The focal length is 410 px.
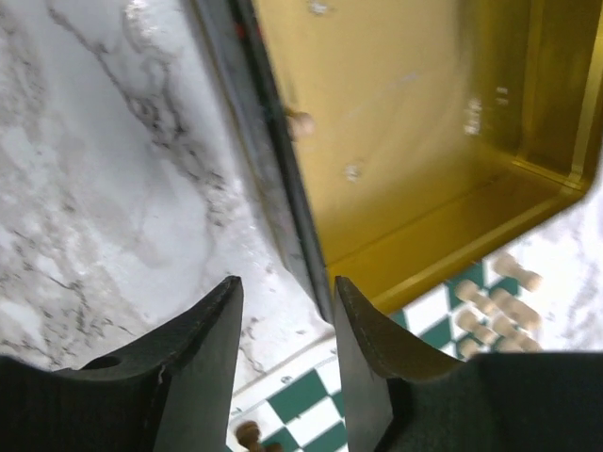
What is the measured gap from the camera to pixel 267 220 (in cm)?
20.2

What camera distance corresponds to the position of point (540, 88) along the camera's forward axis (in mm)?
220

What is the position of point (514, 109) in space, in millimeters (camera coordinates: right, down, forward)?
(125, -68, 236)

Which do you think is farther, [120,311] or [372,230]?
[372,230]

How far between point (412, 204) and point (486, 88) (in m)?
0.075

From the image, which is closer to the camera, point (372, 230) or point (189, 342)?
point (189, 342)

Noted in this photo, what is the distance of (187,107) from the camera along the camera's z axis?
16.2cm

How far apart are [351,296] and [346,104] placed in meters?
0.105

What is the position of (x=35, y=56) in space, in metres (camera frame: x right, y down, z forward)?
(-0.087, -0.056, 0.134)

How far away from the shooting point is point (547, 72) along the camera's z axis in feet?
0.696

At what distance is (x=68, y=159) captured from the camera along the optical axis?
0.152 metres

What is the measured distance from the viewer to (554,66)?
0.208m

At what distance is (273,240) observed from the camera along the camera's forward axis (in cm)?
20.9

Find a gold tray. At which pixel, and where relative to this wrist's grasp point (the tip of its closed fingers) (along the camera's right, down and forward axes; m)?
(431, 207), offset (0.083, -0.032, 0.095)

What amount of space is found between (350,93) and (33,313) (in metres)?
0.168

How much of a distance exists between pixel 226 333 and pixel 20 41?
0.114 meters

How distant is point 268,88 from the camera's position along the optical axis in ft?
0.403

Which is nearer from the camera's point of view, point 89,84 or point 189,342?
point 189,342
